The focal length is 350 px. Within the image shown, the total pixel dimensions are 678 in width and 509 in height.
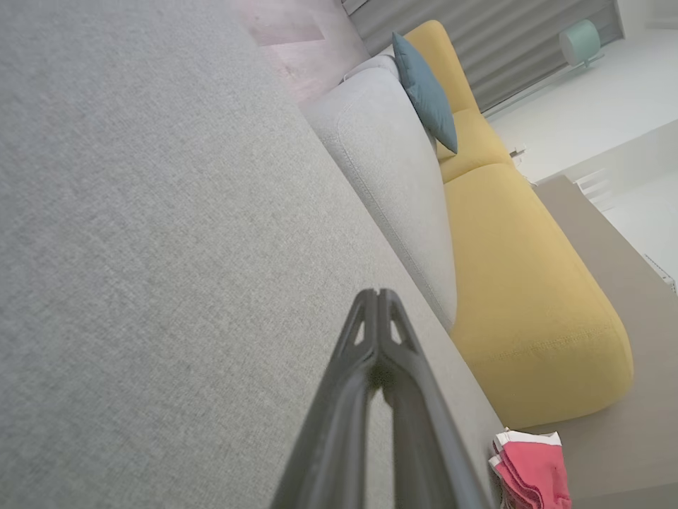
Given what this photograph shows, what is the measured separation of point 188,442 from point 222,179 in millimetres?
155

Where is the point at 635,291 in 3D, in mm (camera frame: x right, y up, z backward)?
(923, -114, -968)

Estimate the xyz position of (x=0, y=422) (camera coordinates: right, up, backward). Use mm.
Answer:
(-109, -54, -113)

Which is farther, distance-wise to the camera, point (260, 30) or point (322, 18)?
point (322, 18)

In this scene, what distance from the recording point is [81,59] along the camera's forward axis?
0.188 metres

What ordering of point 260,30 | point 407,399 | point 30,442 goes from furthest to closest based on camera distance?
point 260,30, point 30,442, point 407,399

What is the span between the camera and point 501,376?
29.31 inches

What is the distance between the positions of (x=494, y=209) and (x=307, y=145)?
102.4 centimetres

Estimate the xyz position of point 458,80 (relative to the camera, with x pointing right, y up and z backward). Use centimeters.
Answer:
(90.2, 131.5, -256.2)

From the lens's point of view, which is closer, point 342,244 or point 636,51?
point 342,244

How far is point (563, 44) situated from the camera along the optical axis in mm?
2668

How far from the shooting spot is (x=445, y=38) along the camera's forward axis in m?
2.545

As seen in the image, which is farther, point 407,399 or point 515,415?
point 515,415

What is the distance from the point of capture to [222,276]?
20.1 centimetres

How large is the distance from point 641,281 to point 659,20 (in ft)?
10.189

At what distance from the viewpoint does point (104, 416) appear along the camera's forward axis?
135mm

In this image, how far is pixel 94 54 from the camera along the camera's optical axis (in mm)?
196

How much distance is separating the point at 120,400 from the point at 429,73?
1.950m

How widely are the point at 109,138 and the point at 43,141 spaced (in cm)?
3.0

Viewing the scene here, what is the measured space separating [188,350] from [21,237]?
0.254 ft

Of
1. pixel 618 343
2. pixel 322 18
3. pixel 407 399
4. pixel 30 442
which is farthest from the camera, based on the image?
pixel 322 18

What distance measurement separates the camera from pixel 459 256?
1086 mm

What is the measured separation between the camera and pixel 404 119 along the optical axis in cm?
109.7
